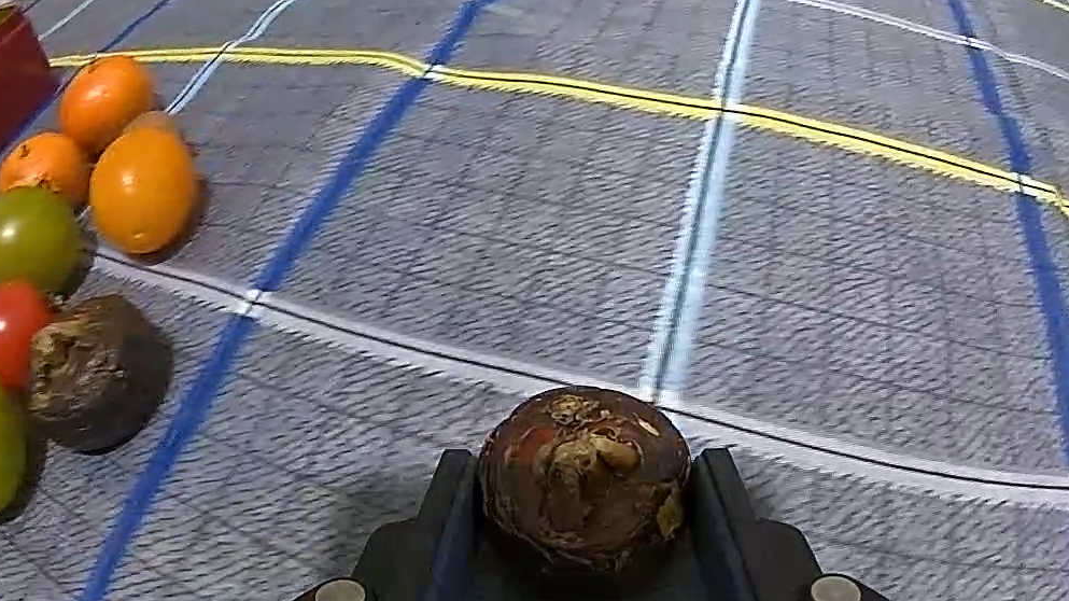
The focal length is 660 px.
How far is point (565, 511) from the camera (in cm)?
10.3
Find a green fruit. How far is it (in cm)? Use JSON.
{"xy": [28, 232], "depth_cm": 14.1}
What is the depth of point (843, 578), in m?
0.077
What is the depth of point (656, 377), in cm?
14.3
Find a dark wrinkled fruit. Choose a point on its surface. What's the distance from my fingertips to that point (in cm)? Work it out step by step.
Where the fingertips would meet: pixel (586, 482), depth: about 12.9 cm
Dark wrinkled fruit: pixel (585, 474), depth: about 10.5 cm
Forward = object depth - fingertip depth = 10.5 - 12.9 = -2.4 cm
Right of the fingertips: about 0.0 cm
Down from the fingertips: about -0.8 cm
Straight-line distance = sqrt(forward^2 + right^2 + down^2) = sqrt((-2.4)^2 + 0.0^2 + (-0.8)^2) = 2.5 cm
